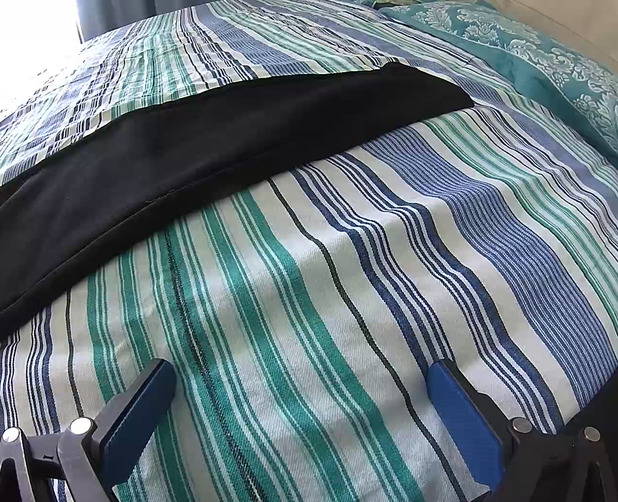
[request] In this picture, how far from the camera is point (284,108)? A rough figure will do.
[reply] Around 21 centimetres.
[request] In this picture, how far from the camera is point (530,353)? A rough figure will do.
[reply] Around 11 centimetres.
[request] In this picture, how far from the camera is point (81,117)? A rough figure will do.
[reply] Around 25 centimetres.
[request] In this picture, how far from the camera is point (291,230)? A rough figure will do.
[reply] Around 15 centimetres.
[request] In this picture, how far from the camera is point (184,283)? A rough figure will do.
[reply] Around 13 centimetres.
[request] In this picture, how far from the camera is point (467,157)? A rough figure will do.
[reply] Around 21 centimetres.
